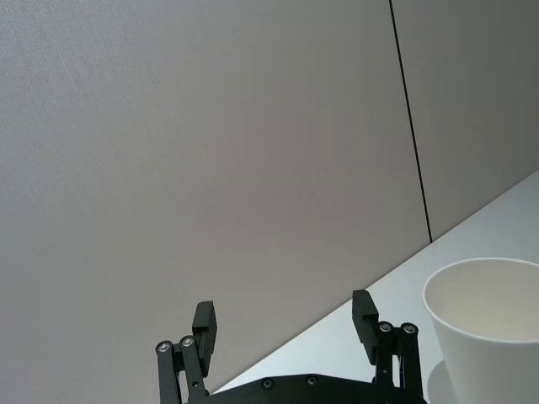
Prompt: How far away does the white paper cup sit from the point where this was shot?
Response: In this image, the depth of the white paper cup is roughly 24.2 cm.

